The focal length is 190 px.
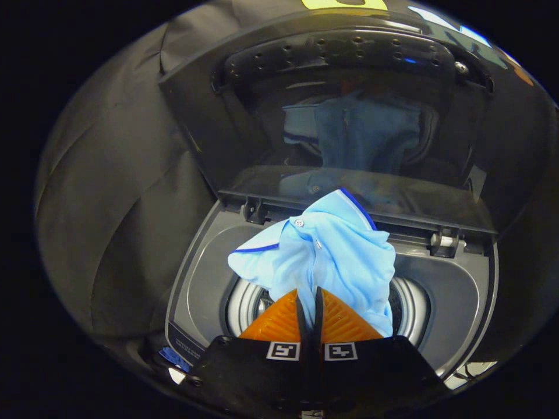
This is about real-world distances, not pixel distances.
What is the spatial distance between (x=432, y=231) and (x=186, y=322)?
12.98 inches

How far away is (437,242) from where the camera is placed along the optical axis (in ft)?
0.441

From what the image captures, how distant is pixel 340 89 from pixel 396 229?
15.9 centimetres

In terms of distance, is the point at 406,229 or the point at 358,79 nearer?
the point at 358,79

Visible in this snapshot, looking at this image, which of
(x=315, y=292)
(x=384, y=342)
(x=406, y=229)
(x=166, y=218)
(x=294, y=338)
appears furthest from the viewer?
(x=166, y=218)

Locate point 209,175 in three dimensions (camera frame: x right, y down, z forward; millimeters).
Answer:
(-104, -57, 264)

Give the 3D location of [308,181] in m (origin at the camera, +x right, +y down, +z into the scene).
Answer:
(0.029, -0.033, 0.192)

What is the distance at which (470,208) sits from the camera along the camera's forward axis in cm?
10.7

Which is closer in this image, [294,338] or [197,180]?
[294,338]

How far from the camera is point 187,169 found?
0.592 meters

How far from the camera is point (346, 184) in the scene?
0.171 meters

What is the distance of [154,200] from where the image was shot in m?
0.549

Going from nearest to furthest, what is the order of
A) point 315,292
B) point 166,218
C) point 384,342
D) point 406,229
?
point 384,342
point 315,292
point 406,229
point 166,218

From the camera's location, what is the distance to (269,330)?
3.33 inches

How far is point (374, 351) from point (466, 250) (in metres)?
0.170

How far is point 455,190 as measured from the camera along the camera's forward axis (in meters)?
0.110

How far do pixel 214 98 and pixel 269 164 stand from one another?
10.1cm

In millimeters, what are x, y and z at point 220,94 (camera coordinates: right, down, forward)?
(-61, -120, 140)

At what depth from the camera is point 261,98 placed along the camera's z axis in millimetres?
132

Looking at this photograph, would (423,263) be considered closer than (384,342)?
No

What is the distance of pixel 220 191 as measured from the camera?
28.4cm

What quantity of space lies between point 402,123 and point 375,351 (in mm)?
155

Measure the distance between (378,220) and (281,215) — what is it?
0.411ft
